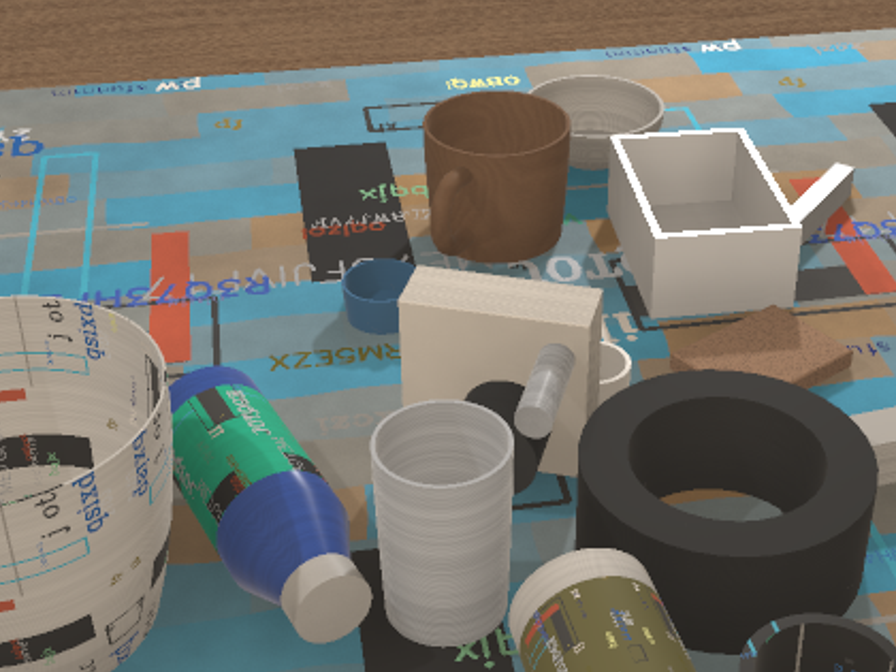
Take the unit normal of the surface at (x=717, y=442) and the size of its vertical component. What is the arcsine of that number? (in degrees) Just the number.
0
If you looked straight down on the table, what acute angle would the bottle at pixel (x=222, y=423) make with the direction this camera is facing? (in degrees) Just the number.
27
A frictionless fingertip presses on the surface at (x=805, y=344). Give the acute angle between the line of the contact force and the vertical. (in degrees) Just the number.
0
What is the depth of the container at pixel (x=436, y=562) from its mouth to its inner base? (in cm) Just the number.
7.5
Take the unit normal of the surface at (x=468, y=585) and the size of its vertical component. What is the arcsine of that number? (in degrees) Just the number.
2
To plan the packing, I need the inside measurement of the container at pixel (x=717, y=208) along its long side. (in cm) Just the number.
9.9
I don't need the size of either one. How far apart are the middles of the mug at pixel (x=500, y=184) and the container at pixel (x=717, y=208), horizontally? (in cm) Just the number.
10.7
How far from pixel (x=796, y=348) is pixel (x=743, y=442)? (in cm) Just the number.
10.0
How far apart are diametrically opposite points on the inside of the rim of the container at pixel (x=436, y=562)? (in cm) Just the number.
4.8
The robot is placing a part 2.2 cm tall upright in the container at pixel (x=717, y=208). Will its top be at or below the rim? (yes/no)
Yes
